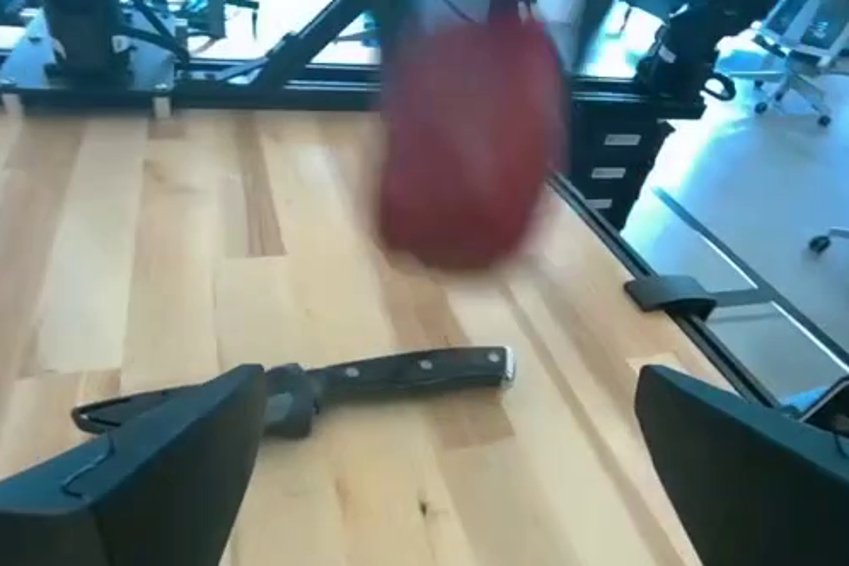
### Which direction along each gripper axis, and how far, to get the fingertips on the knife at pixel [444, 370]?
5 millimeters to the right, 73 millimeters down and 146 millimeters forward

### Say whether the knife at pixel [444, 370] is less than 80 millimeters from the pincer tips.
no

